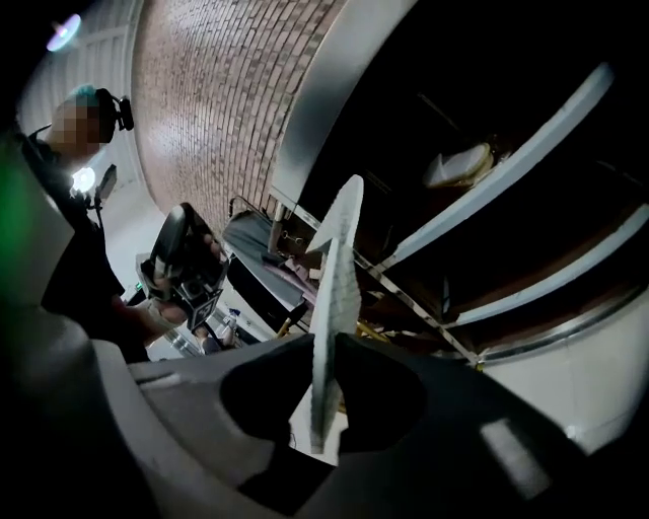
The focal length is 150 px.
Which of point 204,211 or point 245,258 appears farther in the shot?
point 204,211

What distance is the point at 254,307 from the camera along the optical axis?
0.99 metres

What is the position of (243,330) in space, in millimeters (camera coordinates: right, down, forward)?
(-1496, 1289, 2437)

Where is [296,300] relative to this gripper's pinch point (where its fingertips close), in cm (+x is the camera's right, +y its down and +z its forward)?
(-12.3, 12.4, 53.9)

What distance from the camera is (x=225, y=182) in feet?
3.36

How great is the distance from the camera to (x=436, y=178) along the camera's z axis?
272mm

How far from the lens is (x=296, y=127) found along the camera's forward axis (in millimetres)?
198

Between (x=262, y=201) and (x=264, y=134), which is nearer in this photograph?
(x=264, y=134)

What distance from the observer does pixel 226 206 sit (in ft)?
3.97

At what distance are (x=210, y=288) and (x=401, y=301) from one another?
1.363 ft

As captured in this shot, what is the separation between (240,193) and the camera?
3.372 ft

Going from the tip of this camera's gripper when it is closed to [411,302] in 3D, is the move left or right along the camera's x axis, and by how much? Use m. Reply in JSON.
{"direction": "right", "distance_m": 0.215}

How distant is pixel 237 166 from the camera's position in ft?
2.87

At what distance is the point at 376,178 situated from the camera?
1.711 ft

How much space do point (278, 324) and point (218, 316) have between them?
2251mm

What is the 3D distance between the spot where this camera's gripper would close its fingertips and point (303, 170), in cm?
25.8

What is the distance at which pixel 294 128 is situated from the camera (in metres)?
0.20

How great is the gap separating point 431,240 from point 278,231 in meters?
0.37

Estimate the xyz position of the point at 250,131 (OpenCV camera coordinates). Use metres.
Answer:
(-0.432, -0.737, 0.672)

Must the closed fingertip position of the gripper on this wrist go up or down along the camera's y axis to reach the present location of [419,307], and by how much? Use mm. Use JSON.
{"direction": "down", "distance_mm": 67}

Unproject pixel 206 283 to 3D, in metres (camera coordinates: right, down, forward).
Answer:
(-0.184, 0.036, 0.198)

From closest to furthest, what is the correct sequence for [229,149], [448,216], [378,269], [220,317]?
[448,216] → [378,269] → [229,149] → [220,317]

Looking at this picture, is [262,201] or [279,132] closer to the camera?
[279,132]

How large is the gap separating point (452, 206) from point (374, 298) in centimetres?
31.1

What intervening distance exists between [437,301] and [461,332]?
0.13 metres

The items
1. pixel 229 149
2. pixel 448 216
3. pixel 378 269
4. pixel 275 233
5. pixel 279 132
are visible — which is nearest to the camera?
pixel 448 216

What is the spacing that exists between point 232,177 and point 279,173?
3.336 ft
